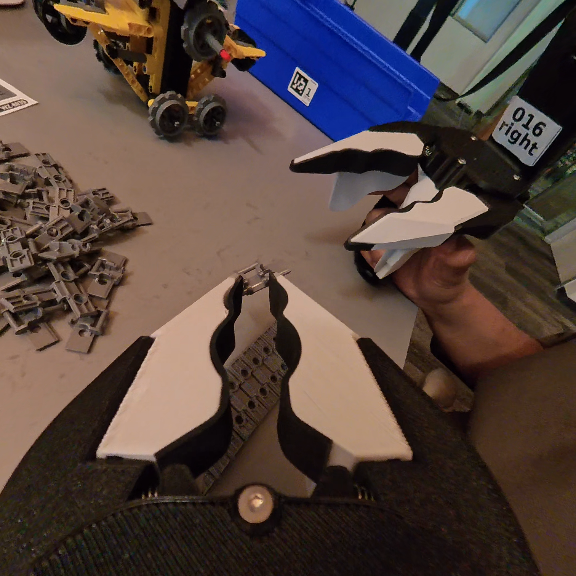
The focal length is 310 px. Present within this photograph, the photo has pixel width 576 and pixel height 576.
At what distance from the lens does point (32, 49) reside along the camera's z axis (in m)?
0.284

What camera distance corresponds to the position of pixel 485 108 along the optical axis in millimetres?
4951

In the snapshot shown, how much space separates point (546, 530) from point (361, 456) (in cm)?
20.0

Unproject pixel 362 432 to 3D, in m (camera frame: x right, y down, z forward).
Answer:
(0.016, 0.032, 0.067)

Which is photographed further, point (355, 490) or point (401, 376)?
point (401, 376)

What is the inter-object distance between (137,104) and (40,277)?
0.753 ft

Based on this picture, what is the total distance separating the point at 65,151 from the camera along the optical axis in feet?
0.762

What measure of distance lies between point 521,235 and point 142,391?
12.918 feet

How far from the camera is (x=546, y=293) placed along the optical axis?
2644 millimetres

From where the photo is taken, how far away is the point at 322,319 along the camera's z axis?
105 millimetres

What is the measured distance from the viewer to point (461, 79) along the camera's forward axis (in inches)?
211.17

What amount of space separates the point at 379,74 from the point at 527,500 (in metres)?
0.449

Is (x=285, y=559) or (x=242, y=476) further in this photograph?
(x=242, y=476)

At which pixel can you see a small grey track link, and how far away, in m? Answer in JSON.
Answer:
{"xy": [253, 278], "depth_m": 0.156}

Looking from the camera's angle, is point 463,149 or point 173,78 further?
point 173,78

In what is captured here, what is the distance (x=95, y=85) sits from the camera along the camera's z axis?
298mm

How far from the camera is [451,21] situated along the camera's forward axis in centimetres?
527.3

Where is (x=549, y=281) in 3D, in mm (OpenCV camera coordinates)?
(2168, -29, 2831)

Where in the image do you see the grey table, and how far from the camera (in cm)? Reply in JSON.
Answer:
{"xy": [172, 197], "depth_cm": 25.8}

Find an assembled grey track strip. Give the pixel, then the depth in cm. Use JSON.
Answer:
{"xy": [253, 383], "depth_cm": 19.3}
